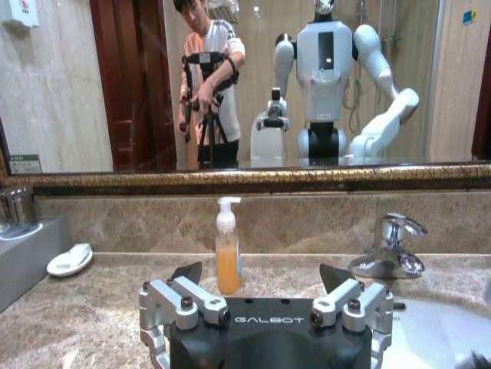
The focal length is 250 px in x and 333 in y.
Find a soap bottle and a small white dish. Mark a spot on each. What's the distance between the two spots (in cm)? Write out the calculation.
Soap bottle: at (229, 268), depth ≈ 51.6 cm
Small white dish: at (69, 263), depth ≈ 59.7 cm
Gap across the image ≈ 39.1 cm
Depth gap = 59.7 − 51.6 = 8.1 cm
Straight-line distance = √(gap across the image² + depth gap²) = √(39.1² + 8.1²) = 39.9 cm
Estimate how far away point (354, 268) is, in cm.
54.8
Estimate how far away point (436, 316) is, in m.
0.478
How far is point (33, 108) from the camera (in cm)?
84.9
